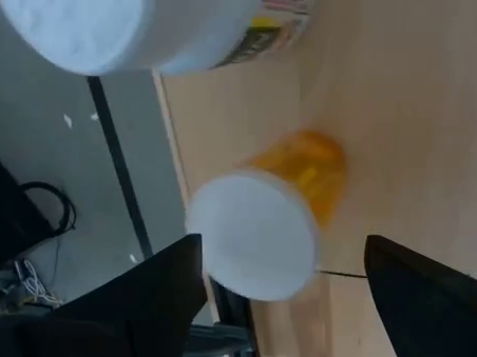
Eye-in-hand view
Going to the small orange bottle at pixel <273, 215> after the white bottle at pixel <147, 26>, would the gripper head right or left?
Right.
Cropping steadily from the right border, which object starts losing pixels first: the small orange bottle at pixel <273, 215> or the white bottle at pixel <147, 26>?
The small orange bottle.
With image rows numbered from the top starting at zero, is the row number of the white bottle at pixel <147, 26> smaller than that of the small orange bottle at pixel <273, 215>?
Yes.
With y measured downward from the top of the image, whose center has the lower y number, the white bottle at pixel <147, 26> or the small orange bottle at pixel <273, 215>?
The white bottle.
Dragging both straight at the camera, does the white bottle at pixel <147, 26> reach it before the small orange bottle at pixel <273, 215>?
Yes.
